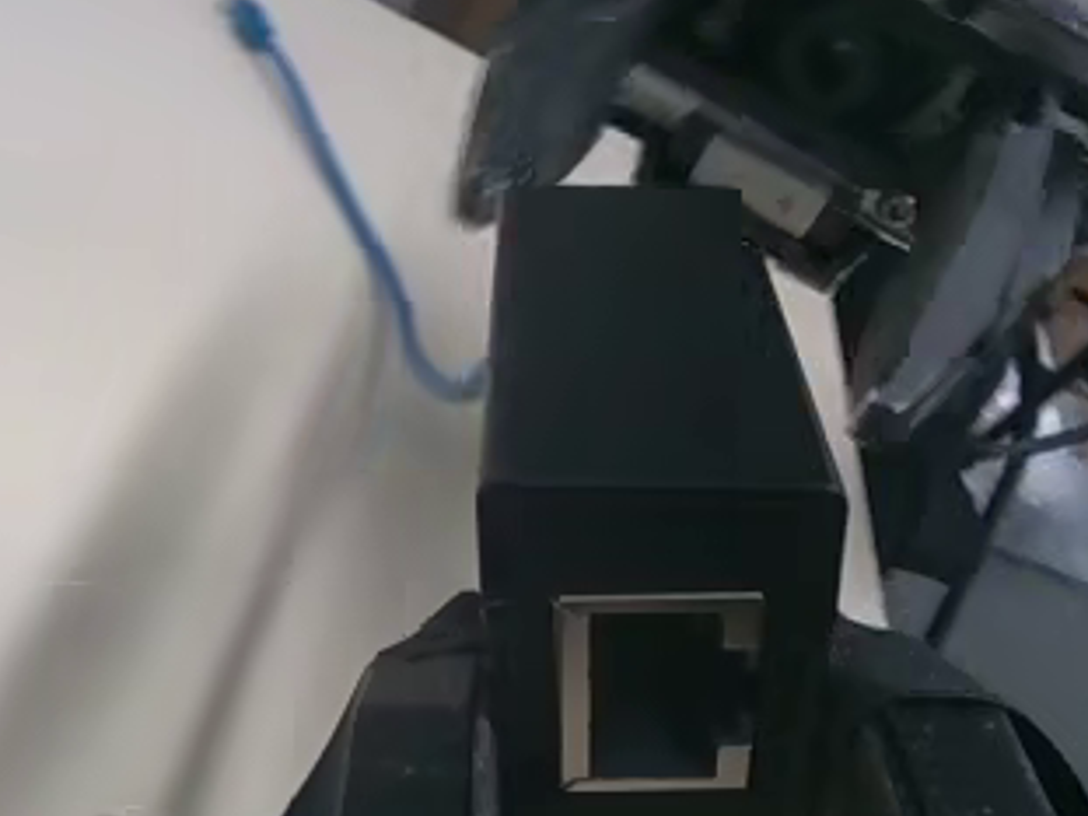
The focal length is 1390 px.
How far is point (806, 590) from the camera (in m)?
0.077
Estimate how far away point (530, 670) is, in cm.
8.0
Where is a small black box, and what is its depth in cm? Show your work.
Pixel: (662, 506)
Opposite edges: (491, 668), (823, 668)
Apparent size = 823 - 491 = 332 px
Actual size: about 1.9 cm
Depth = focal length * actual size / apparent size = 1390 * 1.9 / 332 = 8.0 cm
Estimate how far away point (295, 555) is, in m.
0.284
